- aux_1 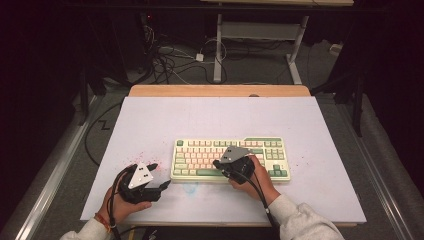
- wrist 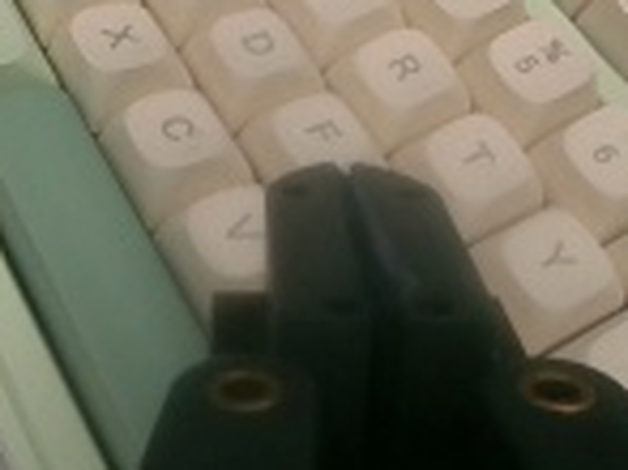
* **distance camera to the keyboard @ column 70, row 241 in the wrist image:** 12.3 cm.
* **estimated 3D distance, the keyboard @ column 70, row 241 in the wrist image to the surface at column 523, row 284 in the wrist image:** 6.2 cm.
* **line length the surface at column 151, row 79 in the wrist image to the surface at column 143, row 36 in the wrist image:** 0.8 cm.
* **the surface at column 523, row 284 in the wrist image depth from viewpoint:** 13.0 cm.
